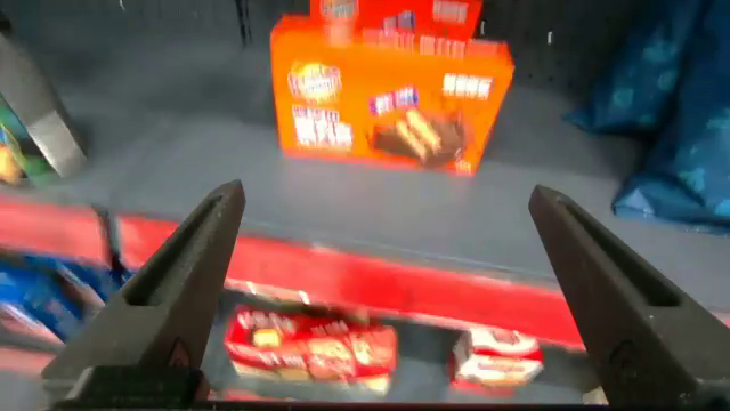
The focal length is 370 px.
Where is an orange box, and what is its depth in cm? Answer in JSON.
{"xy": [389, 96], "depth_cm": 28.4}
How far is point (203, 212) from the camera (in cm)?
10.0
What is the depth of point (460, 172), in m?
0.336
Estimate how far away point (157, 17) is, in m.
0.451
